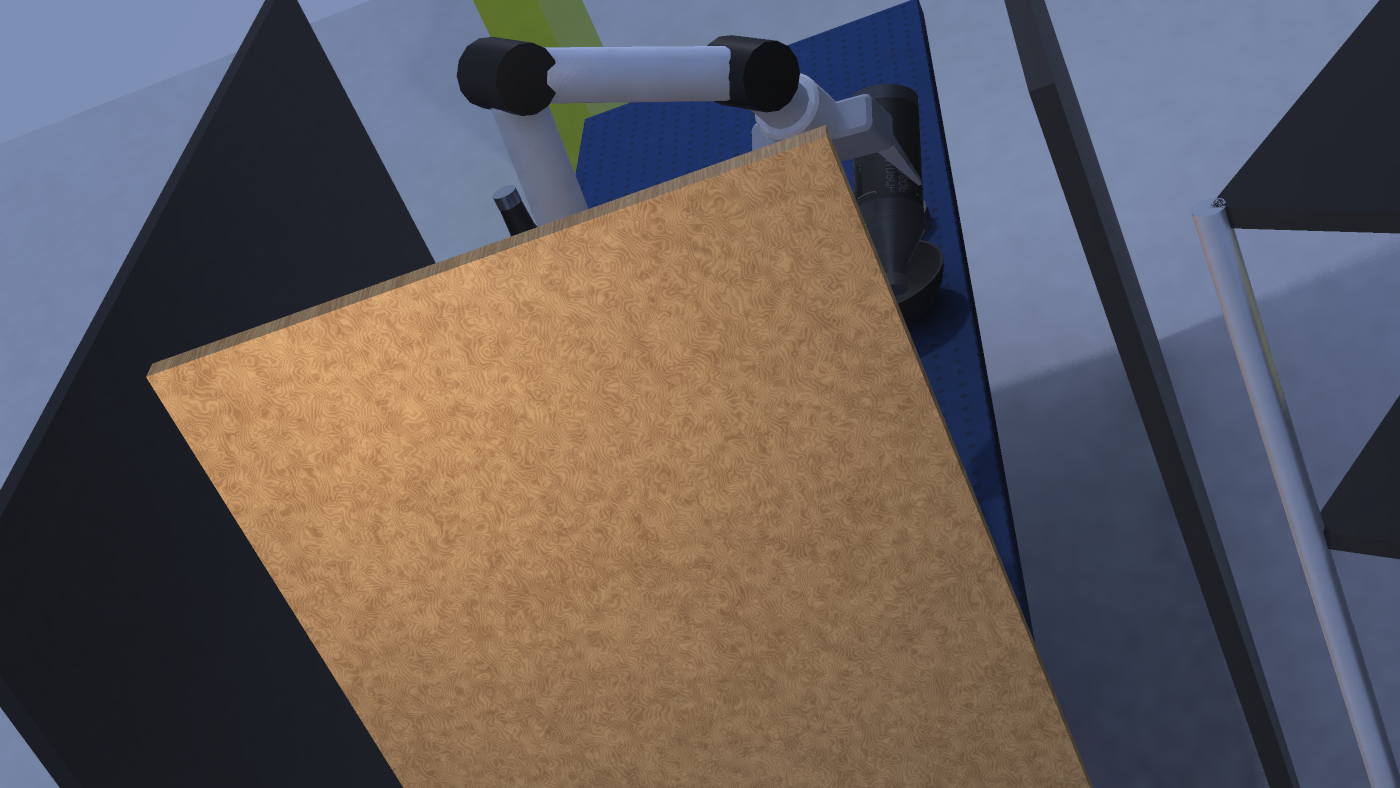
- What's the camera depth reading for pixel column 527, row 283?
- 1.59 meters
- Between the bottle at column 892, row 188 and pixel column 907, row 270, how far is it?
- 0.33 meters
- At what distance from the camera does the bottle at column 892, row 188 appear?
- 2.09 meters
